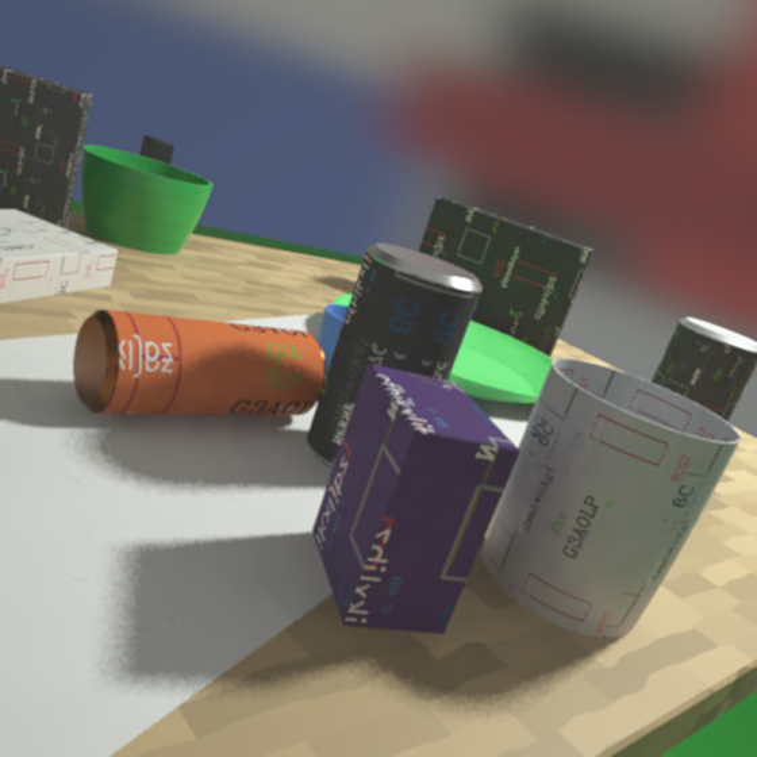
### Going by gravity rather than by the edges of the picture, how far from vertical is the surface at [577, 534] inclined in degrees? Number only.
2

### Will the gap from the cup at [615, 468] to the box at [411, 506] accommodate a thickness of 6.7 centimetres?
No

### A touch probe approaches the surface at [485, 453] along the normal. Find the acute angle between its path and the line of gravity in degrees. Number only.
90

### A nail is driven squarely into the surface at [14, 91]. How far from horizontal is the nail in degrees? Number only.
0

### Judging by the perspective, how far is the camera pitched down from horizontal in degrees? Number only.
17

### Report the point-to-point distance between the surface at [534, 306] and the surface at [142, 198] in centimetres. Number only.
43.2

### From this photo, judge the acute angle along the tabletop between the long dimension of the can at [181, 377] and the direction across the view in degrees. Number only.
38

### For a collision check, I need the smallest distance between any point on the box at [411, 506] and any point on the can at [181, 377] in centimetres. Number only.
9.8

